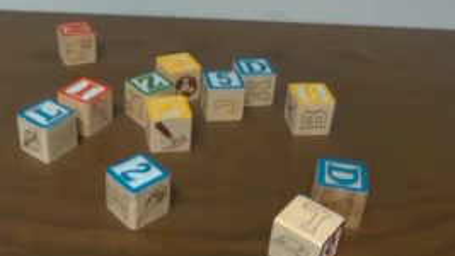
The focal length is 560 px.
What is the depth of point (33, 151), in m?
0.393
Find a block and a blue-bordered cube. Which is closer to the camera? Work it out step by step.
Block: pixel (304, 239), depth ≈ 30.3 cm
Blue-bordered cube: pixel (46, 120), depth ≈ 38.2 cm
Compare the depths: 30.3 < 38.2
Answer: block
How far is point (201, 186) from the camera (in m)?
0.376
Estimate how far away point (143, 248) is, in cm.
32.7
